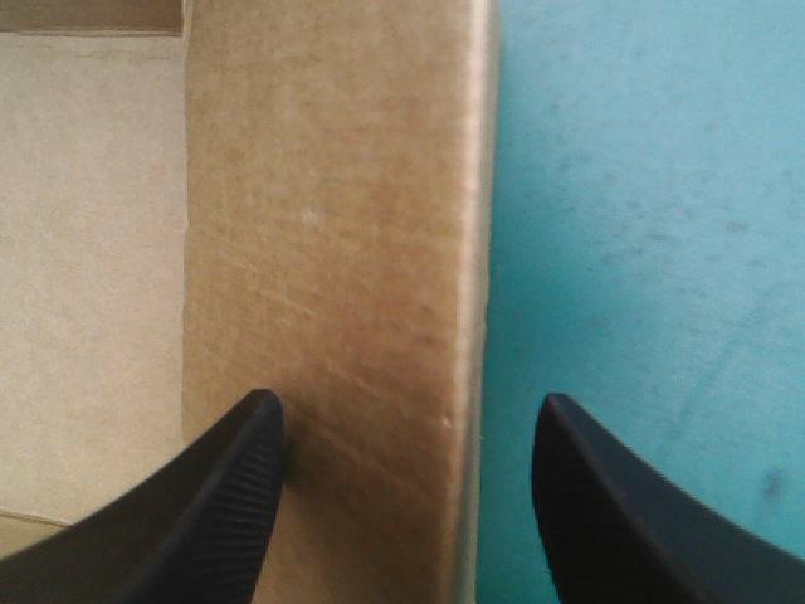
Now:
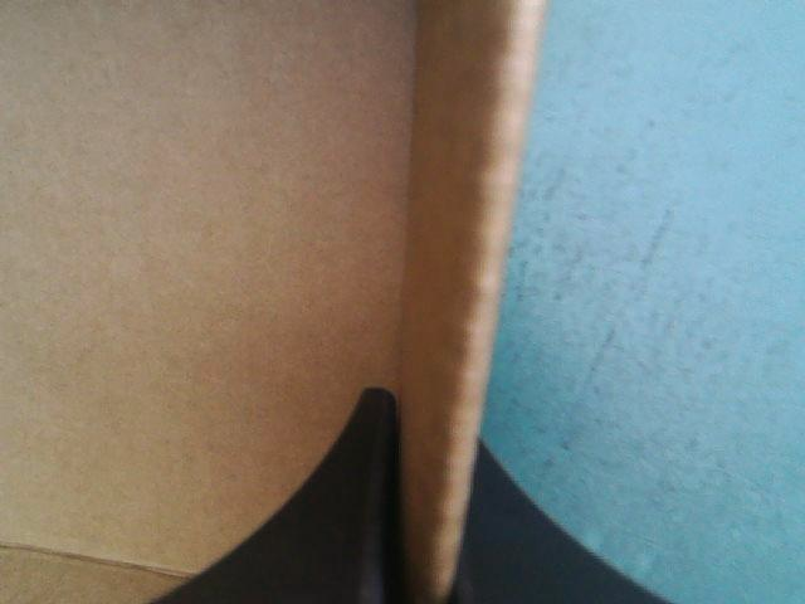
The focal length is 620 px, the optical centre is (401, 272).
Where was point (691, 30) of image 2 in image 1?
out of view
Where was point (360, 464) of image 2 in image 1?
on the gripper
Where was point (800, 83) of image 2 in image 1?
out of view
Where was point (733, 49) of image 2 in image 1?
out of view
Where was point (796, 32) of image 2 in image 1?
out of view
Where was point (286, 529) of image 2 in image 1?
on the gripper
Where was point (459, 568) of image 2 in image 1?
on the gripper
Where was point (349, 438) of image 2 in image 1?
on the gripper
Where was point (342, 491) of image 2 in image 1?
on the gripper
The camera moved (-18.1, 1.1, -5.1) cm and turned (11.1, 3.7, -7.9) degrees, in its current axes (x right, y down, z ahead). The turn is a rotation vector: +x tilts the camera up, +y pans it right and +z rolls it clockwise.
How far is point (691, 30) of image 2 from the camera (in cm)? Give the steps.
Same point in image 1: out of view, so can't triangulate
Estimated depth ≈ 25.9 cm
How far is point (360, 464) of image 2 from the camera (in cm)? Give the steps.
Same point in image 1: it moves with the camera, so can't triangulate
Estimated depth ≈ 9.0 cm
